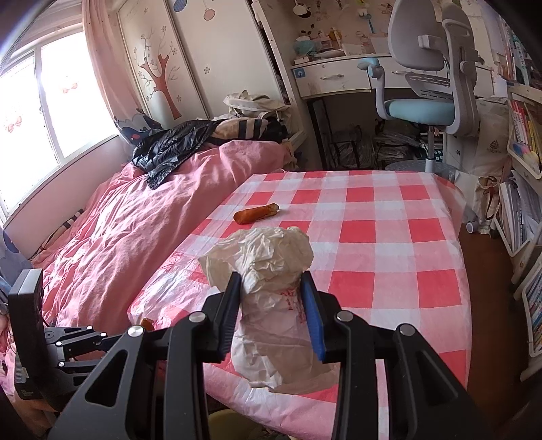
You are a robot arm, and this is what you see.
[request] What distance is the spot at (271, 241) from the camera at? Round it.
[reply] 0.12 m.
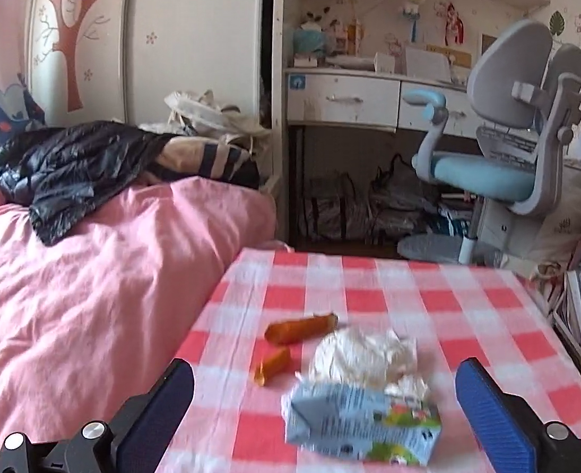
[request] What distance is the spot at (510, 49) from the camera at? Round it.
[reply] 0.54 m.
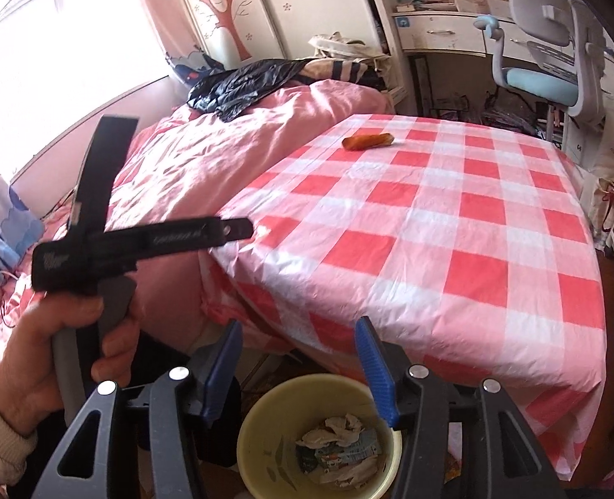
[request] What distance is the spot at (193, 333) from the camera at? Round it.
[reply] 0.37 m.
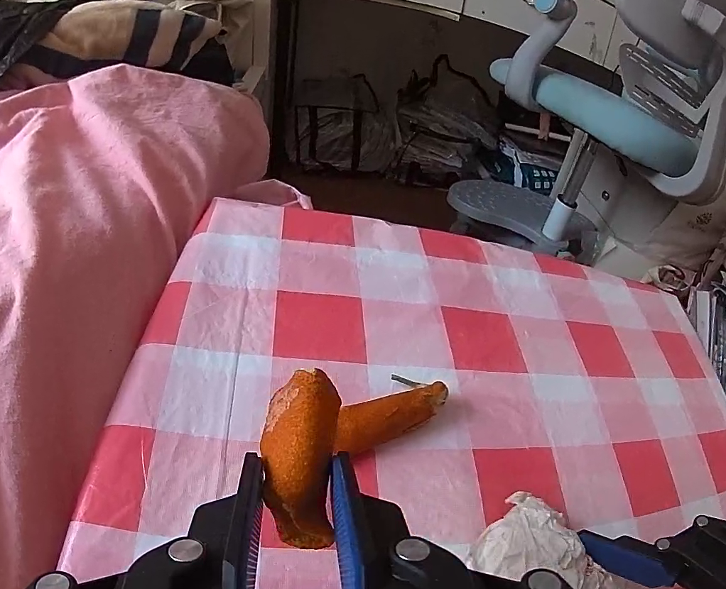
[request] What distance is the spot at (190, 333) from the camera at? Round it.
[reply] 0.24 m.
